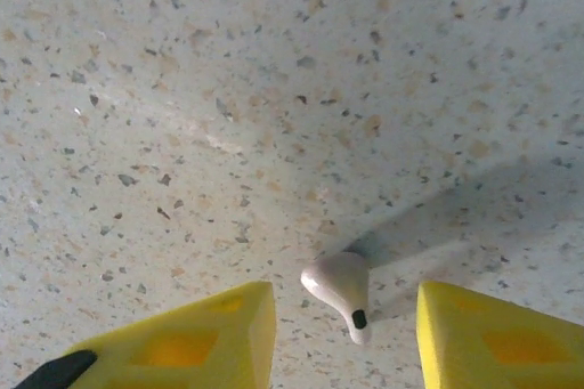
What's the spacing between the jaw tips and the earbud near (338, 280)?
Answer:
14 millimeters.
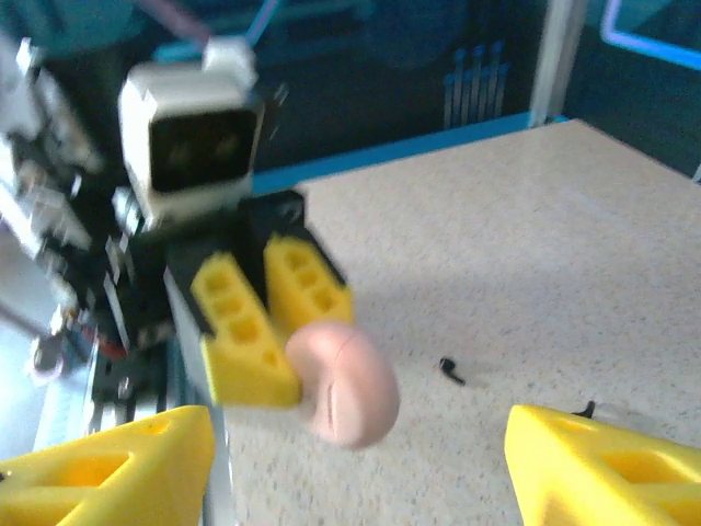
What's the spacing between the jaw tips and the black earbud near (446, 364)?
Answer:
340 millimeters.
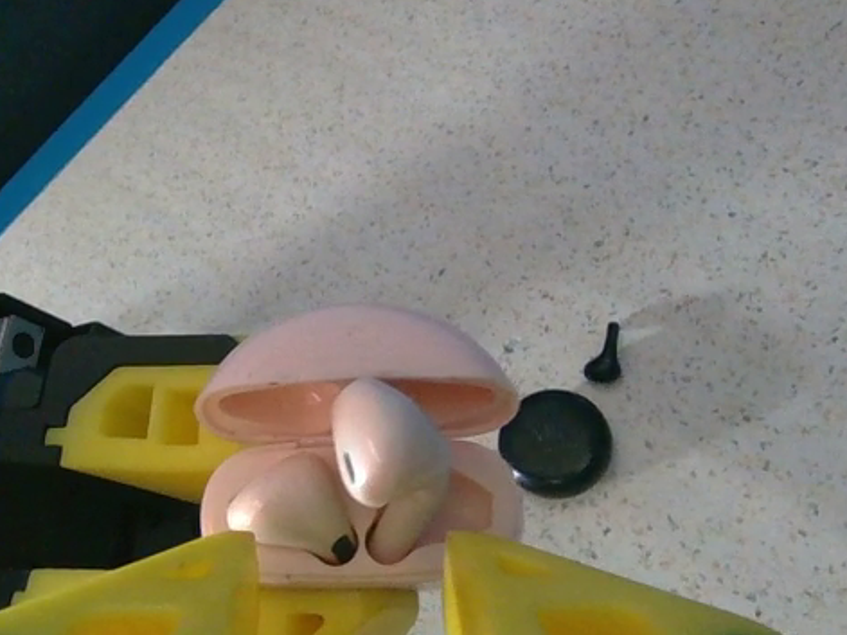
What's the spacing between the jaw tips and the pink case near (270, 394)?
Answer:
26 millimeters.
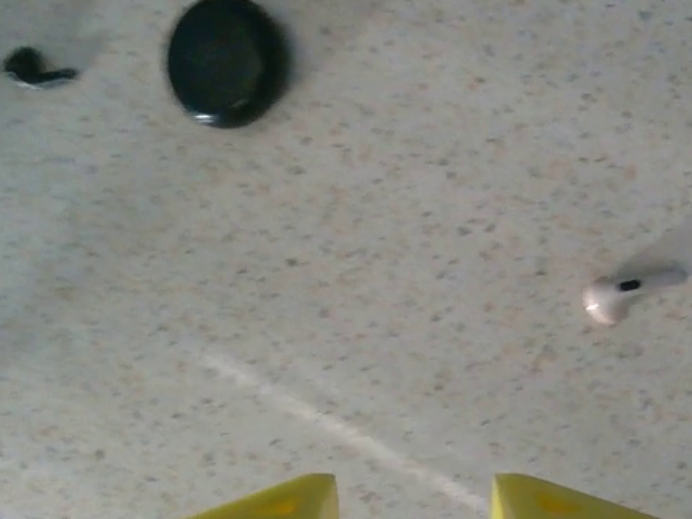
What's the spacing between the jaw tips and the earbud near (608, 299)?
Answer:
145 millimeters.
